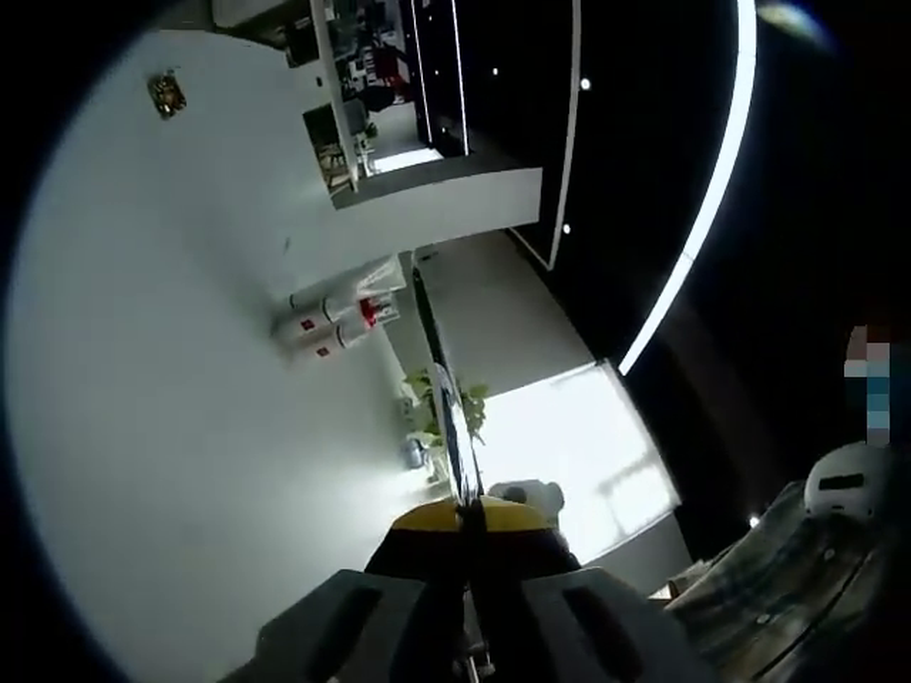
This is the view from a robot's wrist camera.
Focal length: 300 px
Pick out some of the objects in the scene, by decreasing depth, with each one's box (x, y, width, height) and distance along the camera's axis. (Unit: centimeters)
1. green potted plant: [406, 369, 82, 79]; 127.8 cm
2. white bottle: [297, 314, 76, 45]; 37.0 cm
3. white bottle: [273, 296, 84, 47]; 33.2 cm

